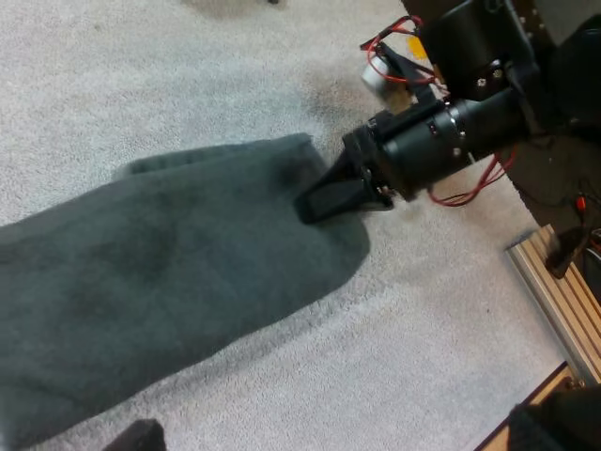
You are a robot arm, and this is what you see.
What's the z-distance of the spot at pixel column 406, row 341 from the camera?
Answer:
46.7 centimetres
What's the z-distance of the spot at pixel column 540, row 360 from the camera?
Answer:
55.0 centimetres
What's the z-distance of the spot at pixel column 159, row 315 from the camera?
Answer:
36.4 centimetres
